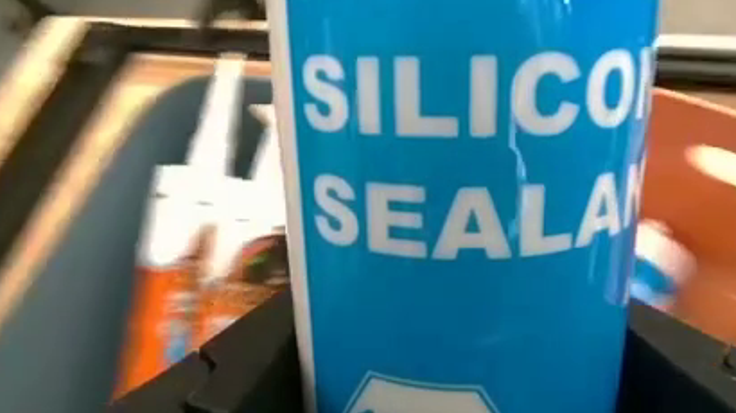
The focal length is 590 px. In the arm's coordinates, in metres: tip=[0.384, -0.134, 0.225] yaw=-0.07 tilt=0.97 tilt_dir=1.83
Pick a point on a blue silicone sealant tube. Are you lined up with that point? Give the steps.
Blue silicone sealant tube: at (462, 182)
Going straight down, the gripper lands at: (447, 299)
Error right in the image ≈ 0.021 m
Error up in the image ≈ -0.010 m, after correcting for the viewing angle (in raw pixels, the point is above the landing spot)
Image right, in the arm's axes = (cos(yaw), sin(yaw)) = (cos(-0.07), sin(-0.07)) = (0.998, -0.070)
Image up, in the arm's axes = (-sin(yaw), cos(yaw)) = (0.070, 0.998)
Move = error right × image right + error up × image up = 0.021 × (0.998, -0.070) + (-0.010) × (0.070, 0.998) = (0.020, -0.011) m
Goal = tip + move = (0.384, -0.134) + (0.020, -0.011) = (0.404, -0.145) m
Distance to move = √(0.020² + (-0.011)²) = 0.023 m
Lined up (within 0.02 m)? 0.023 ≥ 0.02, so no
